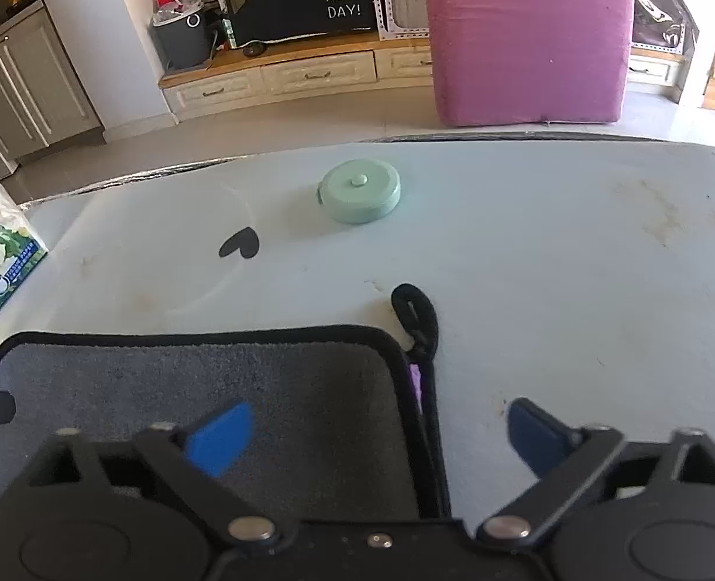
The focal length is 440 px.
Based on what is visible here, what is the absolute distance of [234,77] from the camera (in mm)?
1667

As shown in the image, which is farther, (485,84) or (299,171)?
(485,84)

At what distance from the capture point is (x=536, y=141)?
11.23 inches

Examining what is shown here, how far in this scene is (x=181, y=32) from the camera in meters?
1.549

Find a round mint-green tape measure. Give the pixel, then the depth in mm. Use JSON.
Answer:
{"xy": [361, 193], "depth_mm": 258}

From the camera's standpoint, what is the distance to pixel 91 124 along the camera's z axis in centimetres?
186.7

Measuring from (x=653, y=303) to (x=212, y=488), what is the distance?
22.8cm

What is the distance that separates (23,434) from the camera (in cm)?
19.1

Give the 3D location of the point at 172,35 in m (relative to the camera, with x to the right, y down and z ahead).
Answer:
(-0.829, -1.114, 1.554)

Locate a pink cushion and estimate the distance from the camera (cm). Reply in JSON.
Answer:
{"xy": [532, 23], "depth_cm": 116.9}

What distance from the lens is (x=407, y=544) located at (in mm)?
52

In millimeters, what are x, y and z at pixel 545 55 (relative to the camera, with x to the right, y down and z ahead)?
(640, -820, 1251)

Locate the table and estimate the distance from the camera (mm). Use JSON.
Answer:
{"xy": [608, 299], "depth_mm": 203}

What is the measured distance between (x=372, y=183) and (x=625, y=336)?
17.0cm

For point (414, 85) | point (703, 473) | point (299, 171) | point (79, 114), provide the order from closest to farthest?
1. point (703, 473)
2. point (299, 171)
3. point (414, 85)
4. point (79, 114)

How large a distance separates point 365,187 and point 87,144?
2.396 metres

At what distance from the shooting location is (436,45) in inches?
51.61

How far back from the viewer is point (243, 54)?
1.655 m

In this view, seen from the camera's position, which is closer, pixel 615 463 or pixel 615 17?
pixel 615 463

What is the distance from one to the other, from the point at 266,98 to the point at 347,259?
5.778ft
